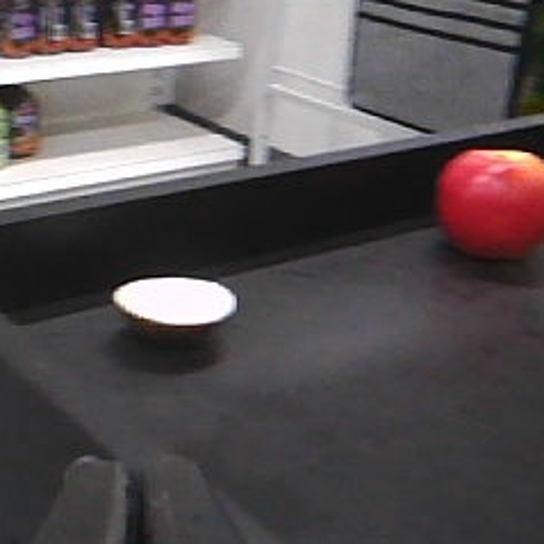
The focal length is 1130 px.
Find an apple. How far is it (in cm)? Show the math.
Position in the image: (499, 196)
Edge pixels: (499, 149), (499, 258)
Size in the image = 258 − 149 = 109 px
Actual size ≈ 8.8 cm
Depth = focal length × actual size ÷ size in the image = 1130 × 8.8 ÷ 109 = 91.2 cm
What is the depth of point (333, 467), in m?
0.633
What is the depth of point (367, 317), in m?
0.818
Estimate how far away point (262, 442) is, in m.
0.652
